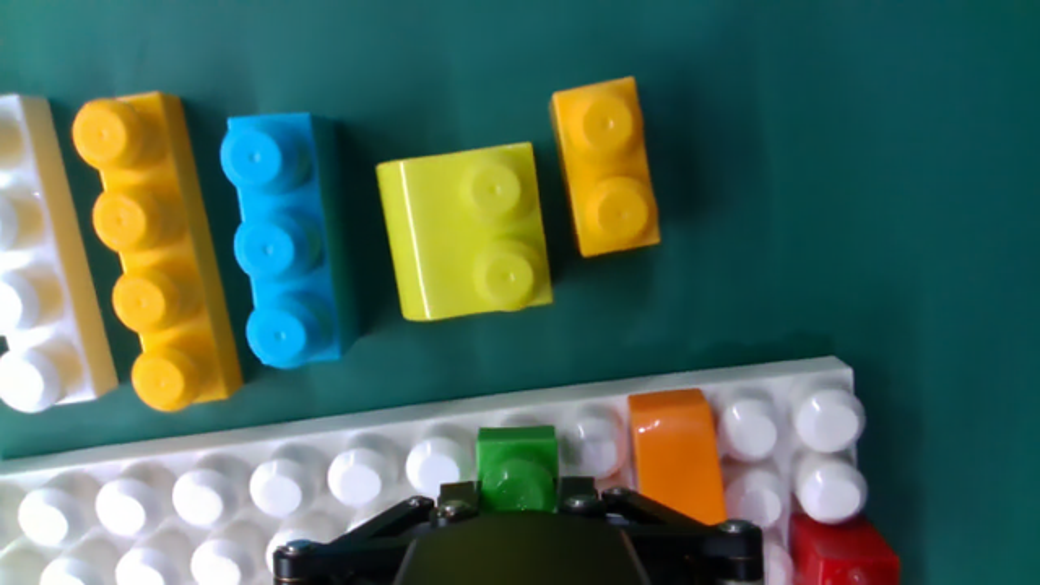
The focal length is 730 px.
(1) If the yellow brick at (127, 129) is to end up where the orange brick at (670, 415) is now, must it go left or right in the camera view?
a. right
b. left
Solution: a
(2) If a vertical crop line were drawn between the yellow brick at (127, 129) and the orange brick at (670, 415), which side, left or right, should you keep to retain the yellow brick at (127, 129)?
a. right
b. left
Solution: b
